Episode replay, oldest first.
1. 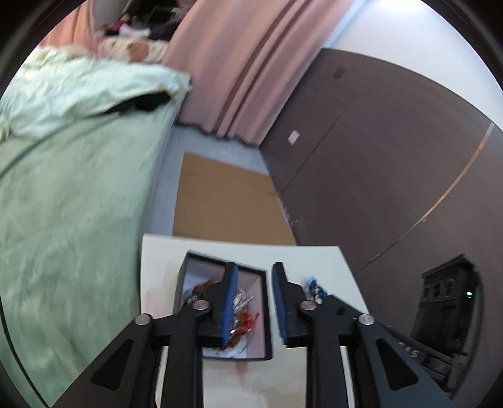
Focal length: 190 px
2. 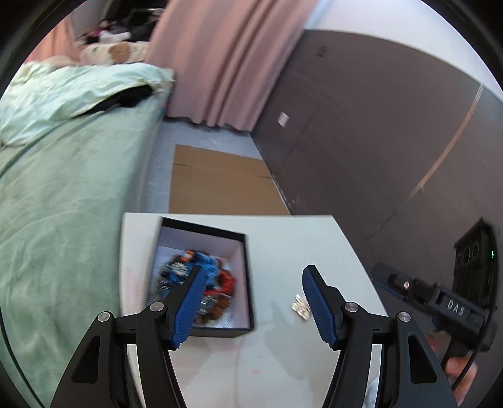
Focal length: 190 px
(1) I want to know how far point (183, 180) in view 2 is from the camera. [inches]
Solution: About 38.8 inches.
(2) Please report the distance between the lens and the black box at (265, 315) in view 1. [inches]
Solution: About 8.1 inches.
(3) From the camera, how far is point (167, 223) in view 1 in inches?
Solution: About 31.5 inches.
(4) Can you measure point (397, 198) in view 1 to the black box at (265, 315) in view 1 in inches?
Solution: About 28.6 inches.
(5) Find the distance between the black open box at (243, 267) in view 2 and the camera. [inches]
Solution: About 8.3 inches.
